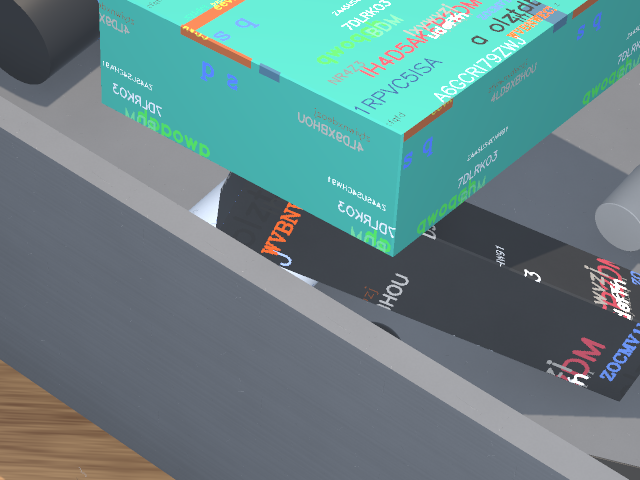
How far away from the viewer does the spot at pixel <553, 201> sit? 39.1 in
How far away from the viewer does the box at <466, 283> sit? 34.0 in
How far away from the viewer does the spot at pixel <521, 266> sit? 34.0 in
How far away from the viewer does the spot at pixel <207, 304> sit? 30.2 in
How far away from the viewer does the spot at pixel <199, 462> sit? 33.7 in
